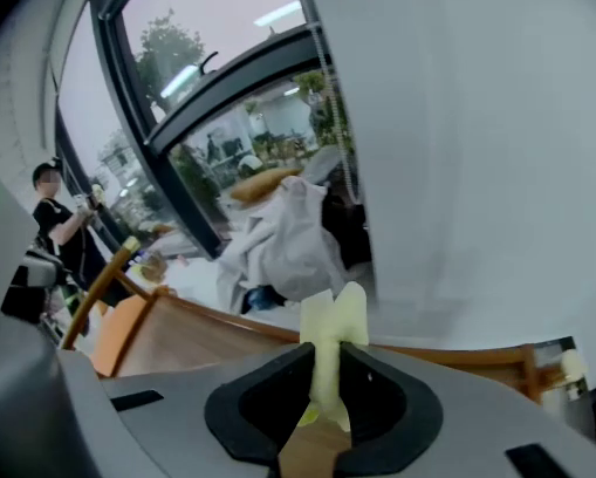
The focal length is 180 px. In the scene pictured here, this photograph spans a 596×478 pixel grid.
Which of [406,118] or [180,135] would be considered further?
[180,135]

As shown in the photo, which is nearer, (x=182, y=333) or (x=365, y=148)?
(x=365, y=148)

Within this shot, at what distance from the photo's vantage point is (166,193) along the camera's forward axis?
31.25 inches

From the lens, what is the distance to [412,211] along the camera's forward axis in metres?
0.226

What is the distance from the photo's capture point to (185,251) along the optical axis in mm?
1184

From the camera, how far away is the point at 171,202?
0.816 meters

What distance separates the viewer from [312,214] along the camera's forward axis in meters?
0.377

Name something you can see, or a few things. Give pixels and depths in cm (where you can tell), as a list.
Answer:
- person [55, 224]
- cloth [330, 318]: 10.6 cm

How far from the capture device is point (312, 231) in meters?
0.362

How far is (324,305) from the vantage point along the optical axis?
11.3 centimetres

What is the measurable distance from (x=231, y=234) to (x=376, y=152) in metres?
0.990

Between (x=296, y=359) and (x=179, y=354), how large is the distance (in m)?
0.267

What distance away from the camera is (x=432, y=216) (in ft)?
0.715

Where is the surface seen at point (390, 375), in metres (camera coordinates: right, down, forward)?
(0.037, 0.056, 0.054)

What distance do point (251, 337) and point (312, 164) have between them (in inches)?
27.54

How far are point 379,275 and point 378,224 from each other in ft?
0.398

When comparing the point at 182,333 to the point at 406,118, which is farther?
the point at 182,333

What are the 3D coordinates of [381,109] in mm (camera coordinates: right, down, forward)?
(88, -150, 167)
